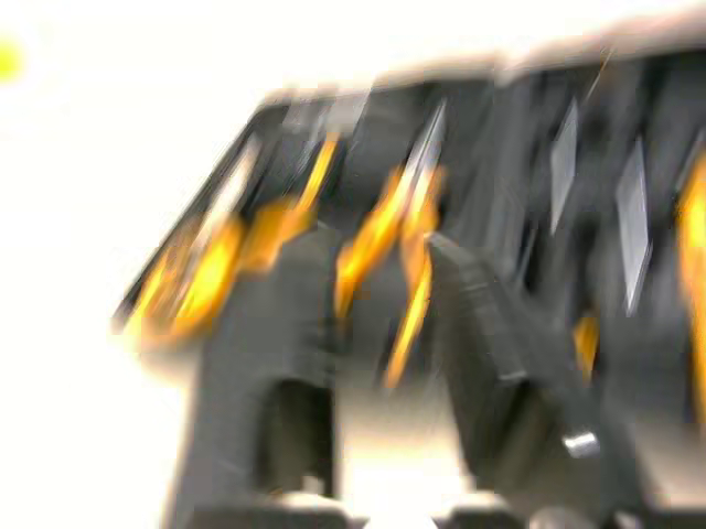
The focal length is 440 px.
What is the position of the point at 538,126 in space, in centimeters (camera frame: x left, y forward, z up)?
(-10.1, 23.7, 7.6)

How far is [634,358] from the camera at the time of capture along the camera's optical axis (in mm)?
153

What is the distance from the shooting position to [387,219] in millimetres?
220

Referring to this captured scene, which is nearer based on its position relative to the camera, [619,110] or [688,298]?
[688,298]

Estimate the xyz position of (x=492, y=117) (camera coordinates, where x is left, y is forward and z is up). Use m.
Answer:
(-0.079, 0.248, 0.085)

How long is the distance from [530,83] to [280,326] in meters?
0.258

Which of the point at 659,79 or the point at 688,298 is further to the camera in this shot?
the point at 659,79

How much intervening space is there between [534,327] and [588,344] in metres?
0.116

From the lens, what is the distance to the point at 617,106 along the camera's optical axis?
230 millimetres

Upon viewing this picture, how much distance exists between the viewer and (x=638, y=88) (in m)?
0.233

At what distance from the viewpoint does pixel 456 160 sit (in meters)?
0.235

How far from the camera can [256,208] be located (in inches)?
10.30

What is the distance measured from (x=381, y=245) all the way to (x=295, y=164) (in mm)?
99

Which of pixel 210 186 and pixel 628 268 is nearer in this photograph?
pixel 628 268

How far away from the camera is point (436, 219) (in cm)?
21.0

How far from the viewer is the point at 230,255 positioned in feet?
0.793

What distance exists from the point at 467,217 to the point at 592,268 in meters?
0.059

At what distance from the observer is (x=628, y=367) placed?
15.3 cm

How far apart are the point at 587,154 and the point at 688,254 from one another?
7.1 centimetres

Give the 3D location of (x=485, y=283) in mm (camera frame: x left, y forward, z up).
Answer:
(-22, 71, -3)

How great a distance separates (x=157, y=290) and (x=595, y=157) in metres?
0.250
